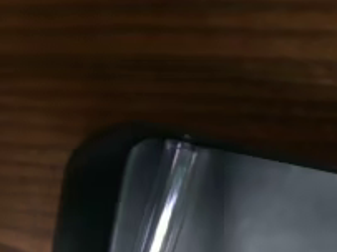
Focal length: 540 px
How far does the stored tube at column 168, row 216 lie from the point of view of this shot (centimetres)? It's about 21.1 centimetres away.
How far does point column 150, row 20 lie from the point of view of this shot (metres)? It's roughly 0.208 metres from the lens.
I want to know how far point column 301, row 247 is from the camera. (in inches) 8.1 inches from the camera.
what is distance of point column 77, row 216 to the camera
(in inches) Estimated at 7.7 inches.
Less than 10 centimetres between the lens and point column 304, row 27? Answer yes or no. no
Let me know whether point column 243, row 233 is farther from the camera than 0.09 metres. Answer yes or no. yes
